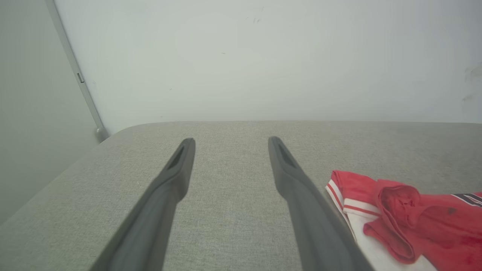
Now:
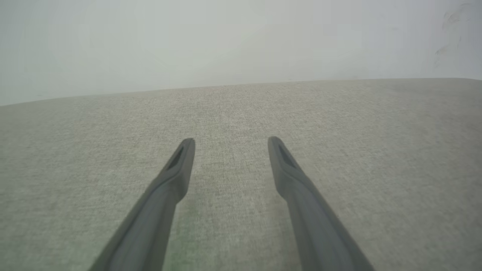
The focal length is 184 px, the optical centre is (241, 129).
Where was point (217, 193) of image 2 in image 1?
hidden
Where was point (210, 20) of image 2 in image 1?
[274, 77]
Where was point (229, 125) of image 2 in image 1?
[288, 143]
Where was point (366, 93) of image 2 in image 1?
[373, 132]
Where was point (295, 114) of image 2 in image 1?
[323, 141]
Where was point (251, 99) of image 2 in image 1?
[299, 131]
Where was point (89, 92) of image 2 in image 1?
[191, 116]
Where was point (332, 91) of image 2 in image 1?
[351, 129]
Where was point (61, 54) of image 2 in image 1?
[181, 93]
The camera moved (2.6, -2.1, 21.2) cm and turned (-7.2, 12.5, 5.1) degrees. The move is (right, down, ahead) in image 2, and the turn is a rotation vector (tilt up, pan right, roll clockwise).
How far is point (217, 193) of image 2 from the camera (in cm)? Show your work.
In image 1: hidden, so can't triangulate
Estimated depth: about 12.1 cm
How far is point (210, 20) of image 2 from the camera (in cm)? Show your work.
In image 1: (274, 77)
Lens distortion: small
Without the rotation = (274, 77) rotated by (7.2, -12.5, -5.1) degrees = (228, 51)
Shift in y = 51 - 20 = 31 px
Pixels from centre = 51 - 129 = -78 px
Depth = (focal length * move down - pixels from centre * move ahead) / shift = (184 * (-2.1) - (-78) * 21.2) / 31 = (-386.4 - (-1653.6)) / 31 = 1267.2 / 31 = 40.9 cm
